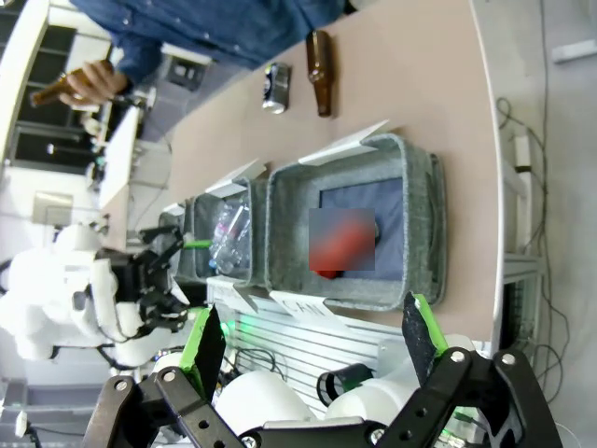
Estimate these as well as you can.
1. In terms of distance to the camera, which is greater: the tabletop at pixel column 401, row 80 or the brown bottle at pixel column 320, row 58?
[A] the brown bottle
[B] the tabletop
[A] the brown bottle
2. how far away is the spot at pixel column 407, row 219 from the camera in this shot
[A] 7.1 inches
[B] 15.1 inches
[B] 15.1 inches
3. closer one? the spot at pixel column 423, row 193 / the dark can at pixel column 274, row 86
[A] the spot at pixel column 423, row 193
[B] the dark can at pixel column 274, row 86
[A] the spot at pixel column 423, row 193
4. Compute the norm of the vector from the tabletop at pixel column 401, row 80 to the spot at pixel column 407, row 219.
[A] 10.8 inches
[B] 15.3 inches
[A] 10.8 inches
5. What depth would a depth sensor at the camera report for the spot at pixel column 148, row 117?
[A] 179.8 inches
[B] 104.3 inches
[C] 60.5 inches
[A] 179.8 inches
